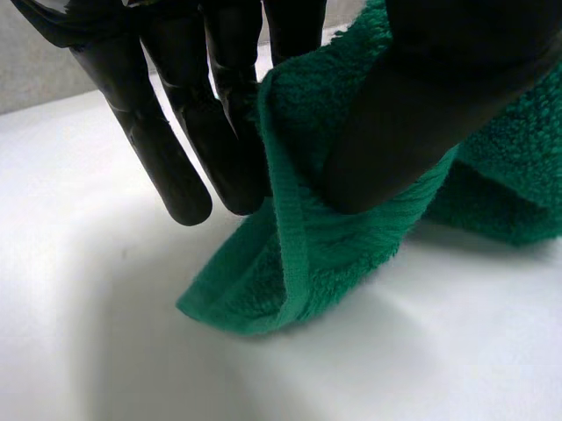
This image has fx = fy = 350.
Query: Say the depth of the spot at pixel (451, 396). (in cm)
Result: 18
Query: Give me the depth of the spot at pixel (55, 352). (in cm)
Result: 20
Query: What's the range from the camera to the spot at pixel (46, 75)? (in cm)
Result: 54
